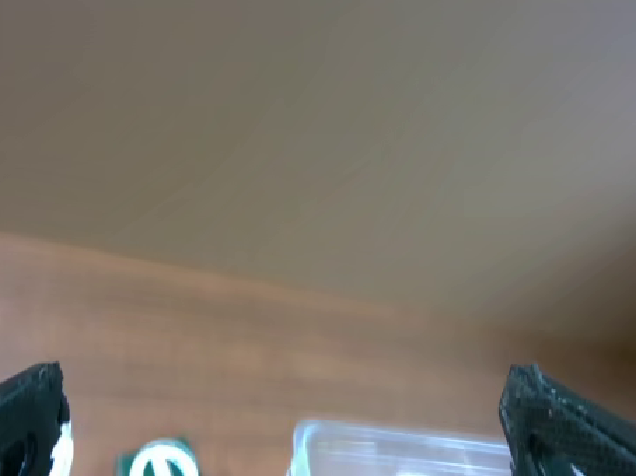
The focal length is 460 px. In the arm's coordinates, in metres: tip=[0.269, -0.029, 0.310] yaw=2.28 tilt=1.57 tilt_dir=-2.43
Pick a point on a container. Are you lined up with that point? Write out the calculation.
Container: pixel (338, 448)
Where the gripper would land, going straight down: below the picture
Error right in the picture ≈ 0.132 m
Error up in the picture ≈ 0.194 m
Picture right, in the arm's axes = (cos(yaw), sin(yaw)) = (cos(2.28), sin(2.28)) = (-0.651, 0.759)
Picture up, in the arm's axes = (-sin(yaw), cos(yaw)) = (-0.759, -0.651)
Move = error right · picture right + error up · picture up = 0.132 · (-0.651, 0.759) + 0.194 · (-0.759, -0.651) = (-0.233, -0.026) m
Target = tip + move = (0.269, -0.029) + (-0.233, -0.026) = (0.036, -0.055) m
Length of the move = √((-0.233)² + (-0.026)²) = 0.234 m
Lined up (within 0.02 m)? 0.234 ≥ 0.02, so no
